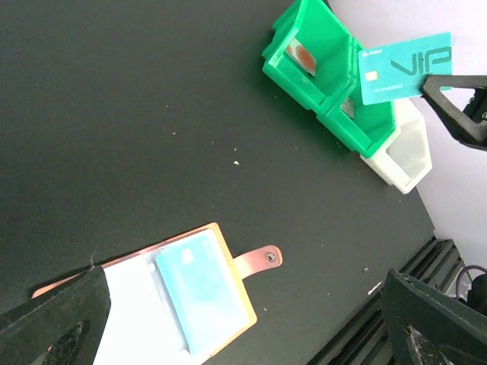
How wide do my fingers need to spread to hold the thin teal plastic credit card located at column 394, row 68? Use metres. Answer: about 0.053 m
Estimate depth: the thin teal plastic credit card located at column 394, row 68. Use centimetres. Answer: about 29.3 cm
